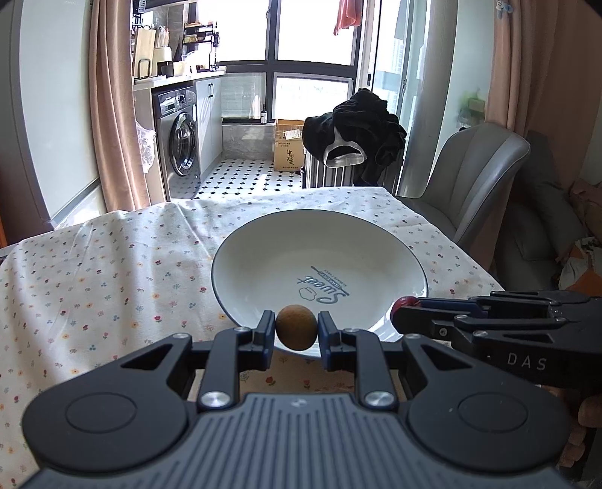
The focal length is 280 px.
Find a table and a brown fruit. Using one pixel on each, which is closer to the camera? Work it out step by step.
Table: pixel (94, 271), depth ≈ 27.7 cm
Brown fruit: pixel (296, 328), depth ≈ 13.4 cm
Comparison: 13.4 < 27.7
Answer: brown fruit
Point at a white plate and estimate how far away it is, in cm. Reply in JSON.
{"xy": [263, 256], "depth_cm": 30.1}
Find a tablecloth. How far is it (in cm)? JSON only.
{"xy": [113, 286], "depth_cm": 26.3}
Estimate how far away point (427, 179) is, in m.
1.17
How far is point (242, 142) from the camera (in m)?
2.60
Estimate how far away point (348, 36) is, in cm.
197.5
